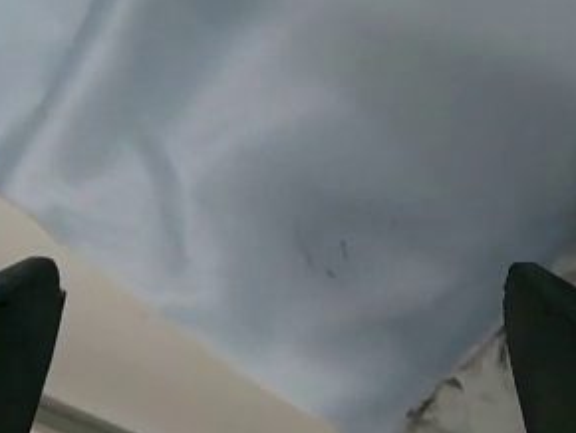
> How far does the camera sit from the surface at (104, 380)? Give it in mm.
about 316 millimetres
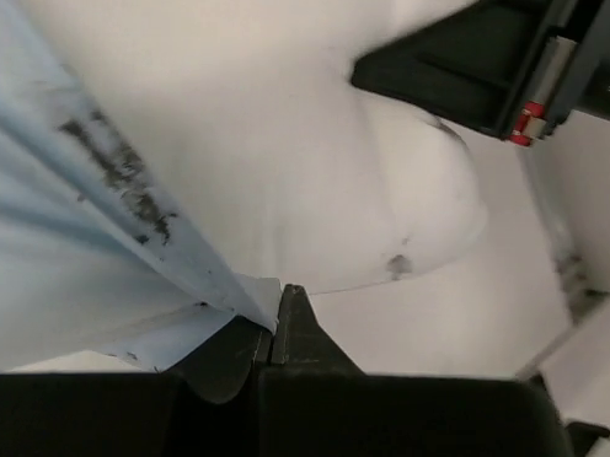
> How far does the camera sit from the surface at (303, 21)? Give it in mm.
about 245 millimetres
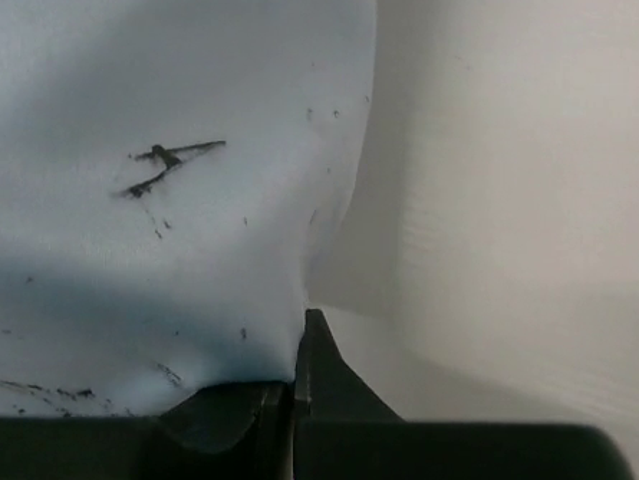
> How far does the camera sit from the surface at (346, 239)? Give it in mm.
about 177 millimetres
